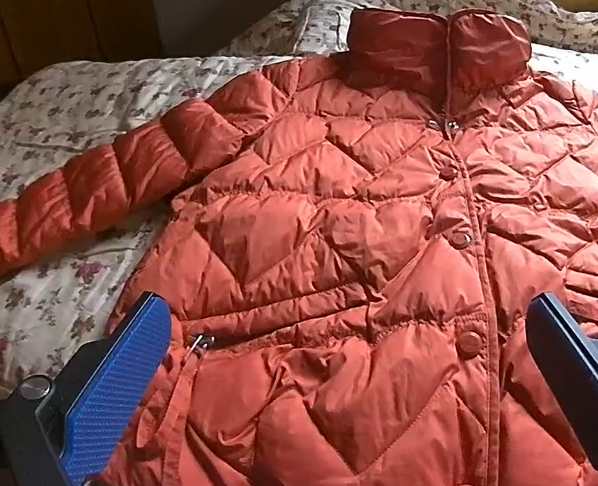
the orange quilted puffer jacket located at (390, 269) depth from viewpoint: 32.7 cm
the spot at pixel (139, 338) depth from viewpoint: 10.7 cm
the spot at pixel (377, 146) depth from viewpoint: 43.5 cm
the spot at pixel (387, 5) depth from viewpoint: 95.1 cm
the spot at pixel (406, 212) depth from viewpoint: 36.3 cm
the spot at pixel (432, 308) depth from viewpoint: 28.5 cm
